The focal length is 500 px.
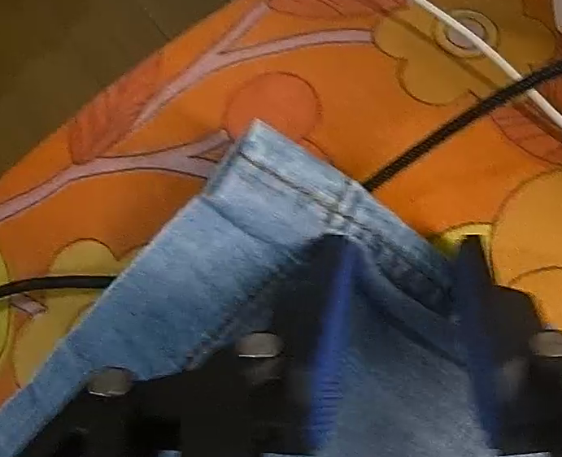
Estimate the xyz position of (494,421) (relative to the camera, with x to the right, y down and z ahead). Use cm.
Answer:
(3.1, 3.2, 7.1)

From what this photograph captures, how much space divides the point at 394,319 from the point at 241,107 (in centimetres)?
7.8

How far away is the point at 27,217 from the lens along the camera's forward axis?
0.15 metres

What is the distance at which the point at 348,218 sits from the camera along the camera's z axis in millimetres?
125

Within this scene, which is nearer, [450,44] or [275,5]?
[450,44]

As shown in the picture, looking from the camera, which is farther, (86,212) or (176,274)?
(86,212)

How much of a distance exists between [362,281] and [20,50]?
0.78 meters

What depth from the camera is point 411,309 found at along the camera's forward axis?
0.12 meters

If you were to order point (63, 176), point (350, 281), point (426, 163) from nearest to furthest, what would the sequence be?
point (350, 281), point (426, 163), point (63, 176)

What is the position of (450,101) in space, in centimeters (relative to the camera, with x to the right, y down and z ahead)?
(5.0, -3.7, 13.8)

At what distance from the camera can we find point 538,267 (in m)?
0.12

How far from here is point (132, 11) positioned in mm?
673

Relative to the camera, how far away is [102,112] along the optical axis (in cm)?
16.6

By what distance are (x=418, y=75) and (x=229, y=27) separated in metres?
0.07

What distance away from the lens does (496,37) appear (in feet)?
0.47

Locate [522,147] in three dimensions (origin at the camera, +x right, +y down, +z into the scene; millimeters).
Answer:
(67, -21, 127)

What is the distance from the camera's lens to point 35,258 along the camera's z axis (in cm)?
14.8

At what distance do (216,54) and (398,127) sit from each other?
6.9cm

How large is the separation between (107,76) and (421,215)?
1.999 feet

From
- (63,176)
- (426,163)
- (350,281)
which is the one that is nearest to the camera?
(350,281)

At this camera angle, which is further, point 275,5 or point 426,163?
point 275,5

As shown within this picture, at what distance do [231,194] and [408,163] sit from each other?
4.8 centimetres

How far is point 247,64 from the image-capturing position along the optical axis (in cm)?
15.9
